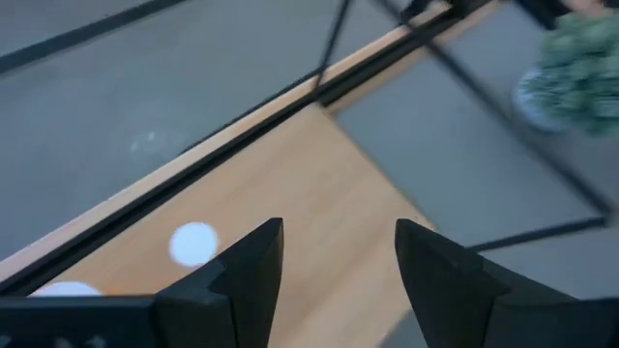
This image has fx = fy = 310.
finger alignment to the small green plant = Right: 27.1 cm / up: 3.2 cm.
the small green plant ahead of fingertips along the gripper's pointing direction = 25.2 cm.
